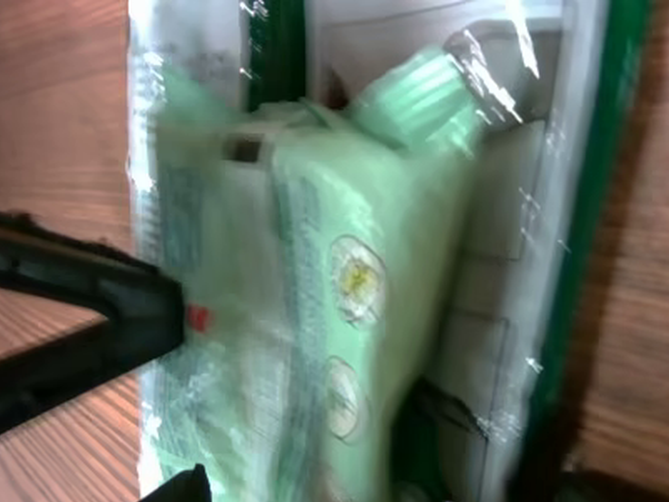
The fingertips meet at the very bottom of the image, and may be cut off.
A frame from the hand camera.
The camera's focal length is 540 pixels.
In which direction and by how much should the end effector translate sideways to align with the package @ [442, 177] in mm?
Right 10 millimeters

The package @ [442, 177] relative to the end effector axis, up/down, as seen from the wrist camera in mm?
Up 53 millimeters

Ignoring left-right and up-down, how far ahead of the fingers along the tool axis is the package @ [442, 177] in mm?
14 millimeters

